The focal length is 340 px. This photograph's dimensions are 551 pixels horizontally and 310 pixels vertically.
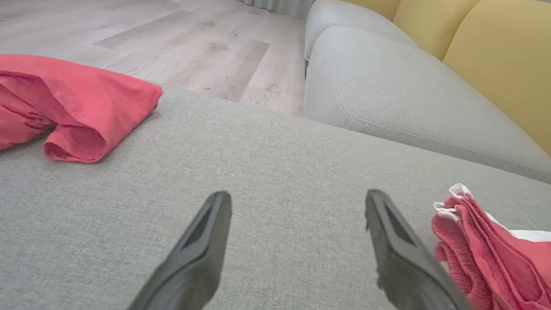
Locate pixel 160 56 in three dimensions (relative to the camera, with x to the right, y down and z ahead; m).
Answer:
(-0.556, -0.479, 1.705)

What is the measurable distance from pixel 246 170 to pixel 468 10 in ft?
5.486

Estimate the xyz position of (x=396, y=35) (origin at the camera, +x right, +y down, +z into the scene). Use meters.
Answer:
(0.628, -0.623, 1.745)

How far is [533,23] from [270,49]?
1.554 metres

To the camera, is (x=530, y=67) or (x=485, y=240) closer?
(x=485, y=240)

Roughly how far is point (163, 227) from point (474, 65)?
1.416 metres

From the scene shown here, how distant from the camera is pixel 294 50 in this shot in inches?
95.84

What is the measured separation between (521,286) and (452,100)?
737 mm

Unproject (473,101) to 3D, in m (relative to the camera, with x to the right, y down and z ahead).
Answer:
(0.549, -0.149, 0.909)

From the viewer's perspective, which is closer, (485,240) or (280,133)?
(485,240)

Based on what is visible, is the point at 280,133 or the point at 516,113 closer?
the point at 280,133

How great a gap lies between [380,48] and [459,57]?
1.683 ft

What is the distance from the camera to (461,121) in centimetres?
73.8

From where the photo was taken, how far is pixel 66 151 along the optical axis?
0.308 m

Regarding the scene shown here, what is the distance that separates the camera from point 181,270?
0.253 feet

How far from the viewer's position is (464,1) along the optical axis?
1.585 metres

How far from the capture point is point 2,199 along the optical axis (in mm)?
260

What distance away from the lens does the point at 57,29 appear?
1.688 metres

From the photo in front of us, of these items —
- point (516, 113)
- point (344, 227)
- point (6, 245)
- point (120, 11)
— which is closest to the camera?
point (6, 245)

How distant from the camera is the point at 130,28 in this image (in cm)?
197.3

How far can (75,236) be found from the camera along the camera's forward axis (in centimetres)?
24.4

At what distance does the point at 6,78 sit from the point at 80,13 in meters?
2.017

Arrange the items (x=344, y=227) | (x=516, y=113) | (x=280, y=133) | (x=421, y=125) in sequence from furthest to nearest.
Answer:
(x=516, y=113)
(x=421, y=125)
(x=280, y=133)
(x=344, y=227)
